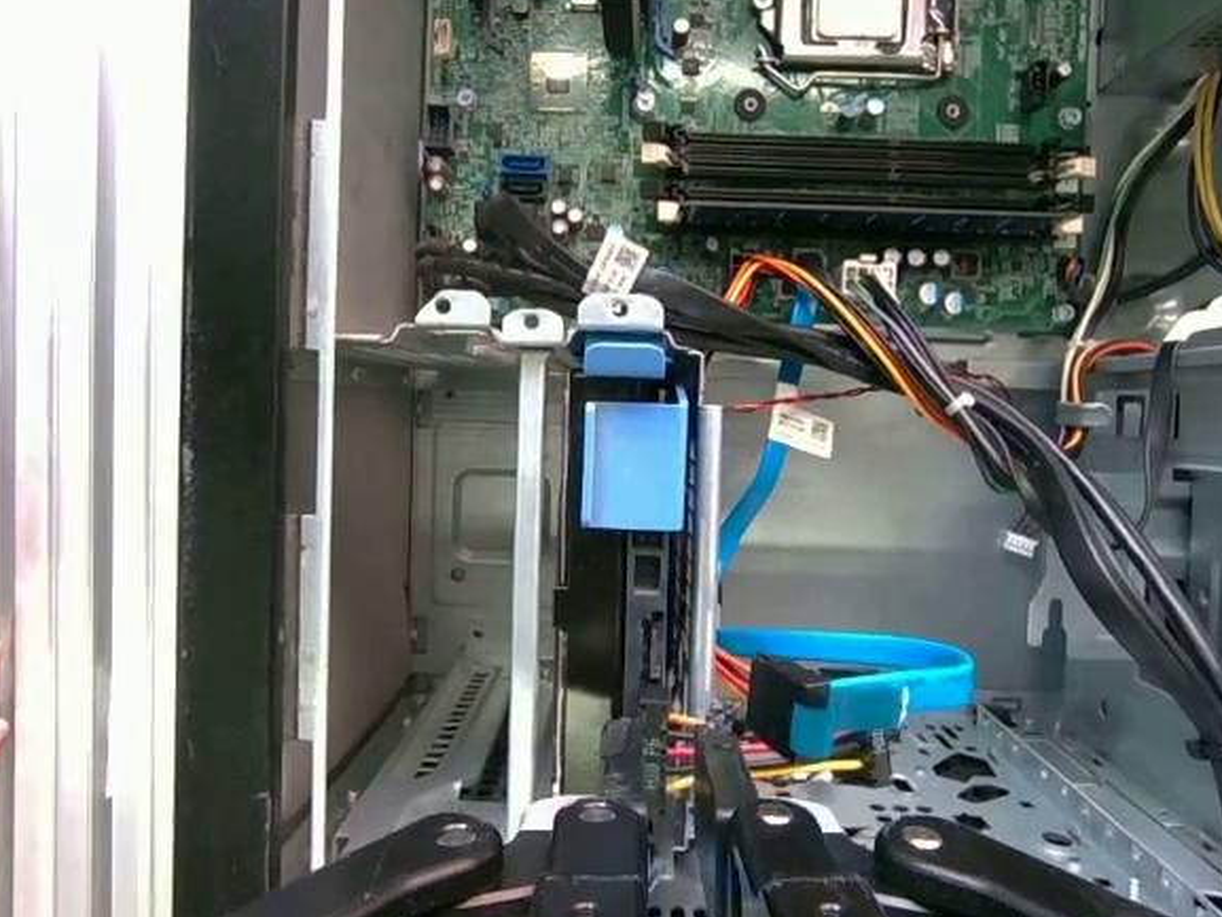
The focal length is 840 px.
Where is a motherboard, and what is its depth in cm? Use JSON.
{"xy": [839, 90], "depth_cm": 30.7}
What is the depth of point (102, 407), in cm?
33.0
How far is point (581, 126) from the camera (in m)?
0.308
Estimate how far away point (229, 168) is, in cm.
15.3
